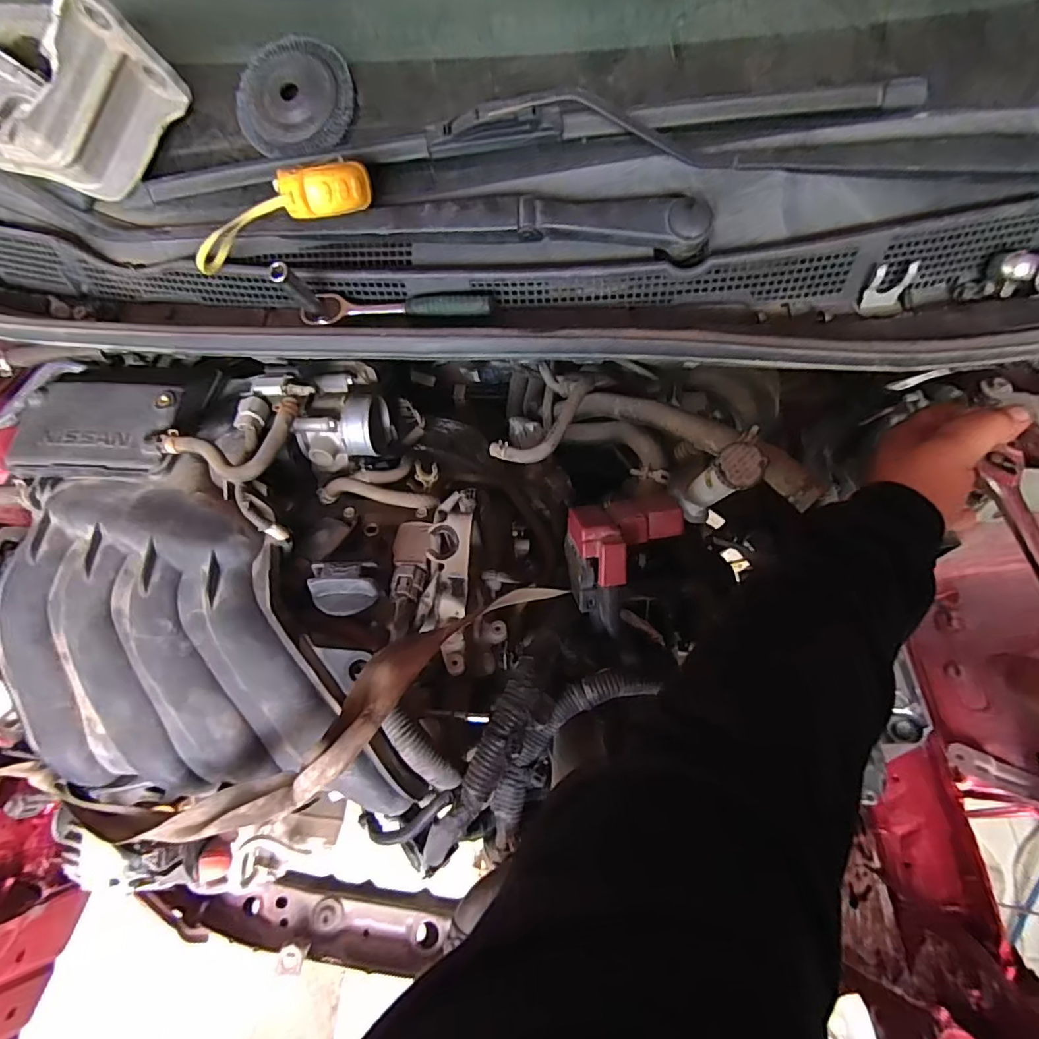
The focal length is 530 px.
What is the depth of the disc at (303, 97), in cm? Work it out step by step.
Endpoints: (294, 35), (294, 159)
Physical size ≈ 10.1 cm
Apparent size = 159 - 35 = 124 px
Depth = focal length × physical size / apparent size = 530 × 10.1 / 124 = 43.2 cm
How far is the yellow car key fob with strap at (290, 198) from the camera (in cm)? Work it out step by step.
Endpoints: (196, 253), (370, 178)
Physical size ≈ 14.2 cm
Apparent size = √((370 - 196)² + (253 - 178)²) = 189 px
Depth = focal length × physical size / apparent size = 530 × 14.2 / 189 = 39.8 cm
